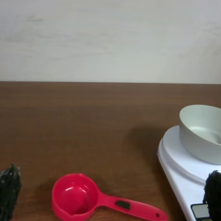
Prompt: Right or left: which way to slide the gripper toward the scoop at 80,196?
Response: left

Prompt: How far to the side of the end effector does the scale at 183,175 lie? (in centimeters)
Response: right 10.2 cm

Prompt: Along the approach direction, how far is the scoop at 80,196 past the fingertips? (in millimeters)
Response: 117 mm

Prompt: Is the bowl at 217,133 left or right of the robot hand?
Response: right

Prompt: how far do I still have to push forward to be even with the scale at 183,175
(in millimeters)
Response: 155 mm

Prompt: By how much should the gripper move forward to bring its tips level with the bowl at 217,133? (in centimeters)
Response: 24.2 cm

